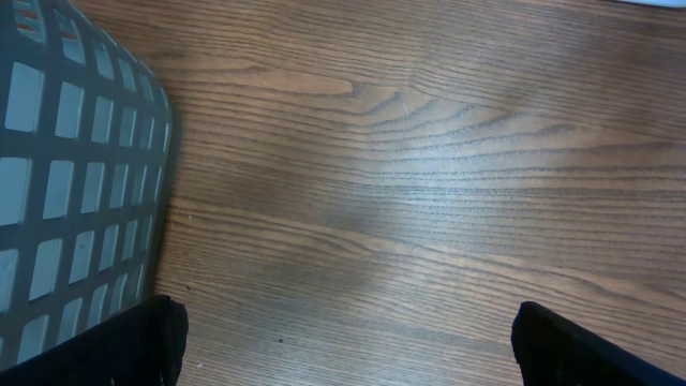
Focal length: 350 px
Input: Camera-to-pixel (119, 92) range (centimetres)?
Output: The depth is 18.7 centimeters.
Input: Tell which is farther away: pixel (215, 171) or pixel (104, 286).
Output: I'd go with pixel (215, 171).
Input: What distance separates pixel (215, 171) from pixel (119, 92) (centimetres)?
Output: Just about 11.5 centimeters.
Input: What's the distance from my viewpoint to pixel (144, 105) (centimetres)?
Output: Around 21.4 centimeters.
Input: Estimate depth: pixel (102, 17). I need it in centimetres.
Output: Approximately 29.4 centimeters.
Input: If you measured straight from pixel (636, 112) to pixel (144, 105) with a ruler, what would you get (centimetres)?
Output: The distance is about 37.2 centimeters.
Input: distance camera pixel (636, 112)
I need it in centimetres.
Output: Looks like 28.5 centimeters.
